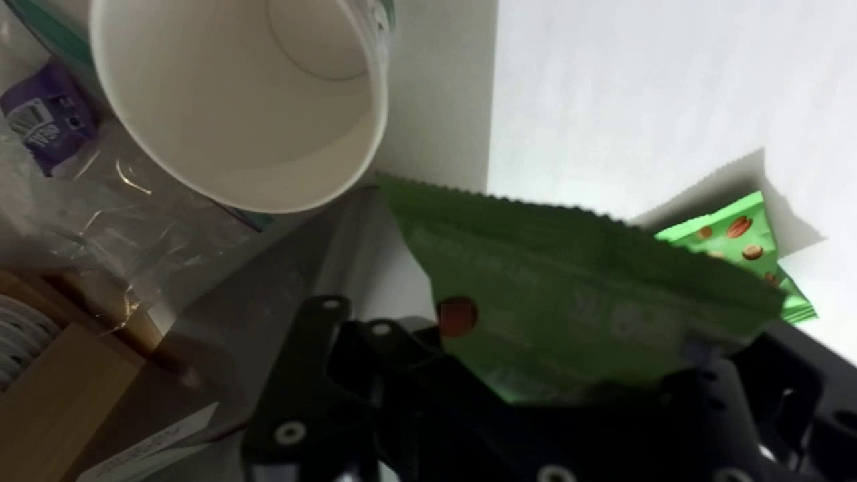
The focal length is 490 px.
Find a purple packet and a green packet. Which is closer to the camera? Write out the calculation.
Purple packet: pixel (45, 111), depth ≈ 27.3 cm
Green packet: pixel (611, 308), depth ≈ 10.4 cm
Depths: 10.4 < 27.3
Closer to the camera: green packet
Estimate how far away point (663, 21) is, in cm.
24.0
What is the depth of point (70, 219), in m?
0.325
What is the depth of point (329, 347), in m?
0.110
